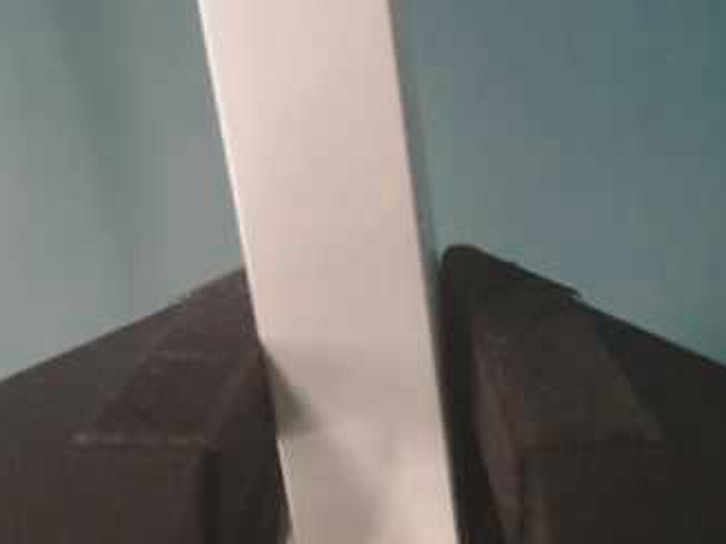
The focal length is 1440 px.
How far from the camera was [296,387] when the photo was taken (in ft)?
0.394

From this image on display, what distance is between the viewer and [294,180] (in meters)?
0.112

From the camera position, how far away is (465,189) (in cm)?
47.7

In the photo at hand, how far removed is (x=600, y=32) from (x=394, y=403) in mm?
349

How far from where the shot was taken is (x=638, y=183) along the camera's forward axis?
471mm

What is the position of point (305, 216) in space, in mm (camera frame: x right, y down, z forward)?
(-5, -4, 114)

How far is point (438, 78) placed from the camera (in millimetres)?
461

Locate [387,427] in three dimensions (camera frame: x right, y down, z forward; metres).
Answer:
(0.002, 0.013, 0.121)

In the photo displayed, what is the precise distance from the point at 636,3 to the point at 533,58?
36 millimetres

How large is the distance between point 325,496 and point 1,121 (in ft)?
1.244

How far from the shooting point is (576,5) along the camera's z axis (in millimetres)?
448

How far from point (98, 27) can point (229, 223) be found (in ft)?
0.260

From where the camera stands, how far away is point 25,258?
1.643 ft

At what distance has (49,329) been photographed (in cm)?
51.3

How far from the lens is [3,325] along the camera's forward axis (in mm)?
513

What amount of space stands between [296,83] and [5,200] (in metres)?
0.400

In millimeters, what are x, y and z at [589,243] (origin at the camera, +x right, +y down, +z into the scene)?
(76, -10, 481)

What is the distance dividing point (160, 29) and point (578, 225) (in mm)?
151
